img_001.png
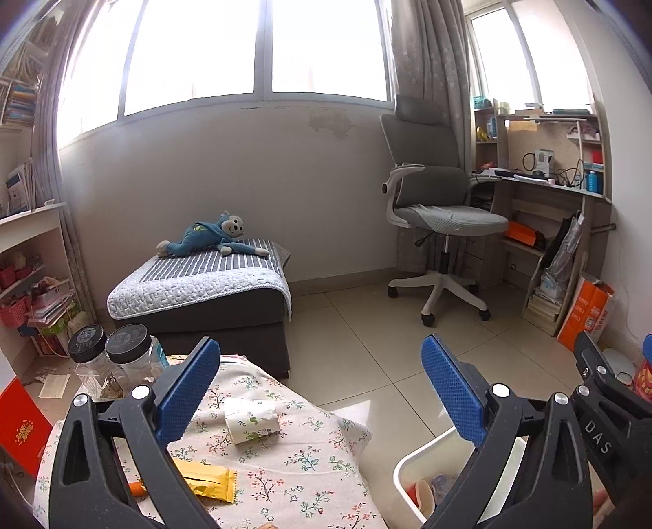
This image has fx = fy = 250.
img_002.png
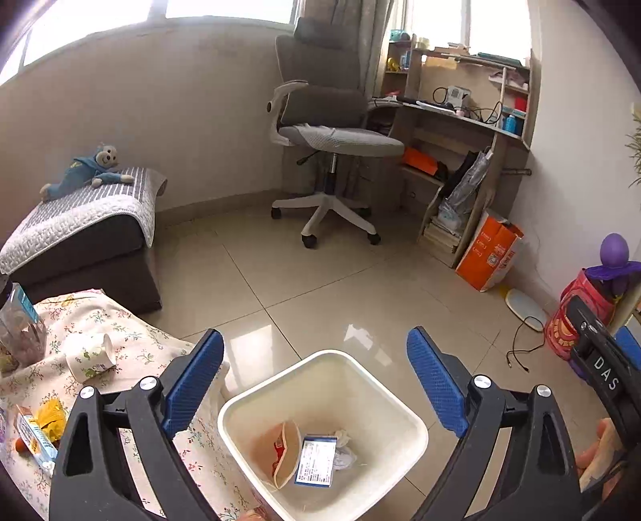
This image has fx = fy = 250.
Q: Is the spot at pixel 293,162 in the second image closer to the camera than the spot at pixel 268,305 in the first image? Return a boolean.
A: false
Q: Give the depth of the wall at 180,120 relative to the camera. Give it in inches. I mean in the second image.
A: about 34.7 inches
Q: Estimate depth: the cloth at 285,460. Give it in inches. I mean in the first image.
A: about 11.5 inches
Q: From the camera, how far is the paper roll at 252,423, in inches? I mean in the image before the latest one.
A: about 12.5 inches
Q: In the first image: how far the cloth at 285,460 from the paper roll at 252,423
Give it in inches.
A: about 3.0 inches
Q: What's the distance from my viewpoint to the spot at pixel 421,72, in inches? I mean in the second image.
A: about 45.7 inches
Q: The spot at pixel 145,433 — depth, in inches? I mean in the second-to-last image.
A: about 1.9 inches
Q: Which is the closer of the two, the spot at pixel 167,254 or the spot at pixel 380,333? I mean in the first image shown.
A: the spot at pixel 167,254
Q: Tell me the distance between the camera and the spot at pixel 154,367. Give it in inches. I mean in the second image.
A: about 11.5 inches
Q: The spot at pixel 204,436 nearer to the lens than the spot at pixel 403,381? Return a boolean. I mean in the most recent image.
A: true
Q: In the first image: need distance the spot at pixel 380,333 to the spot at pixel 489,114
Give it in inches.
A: about 65.1 inches
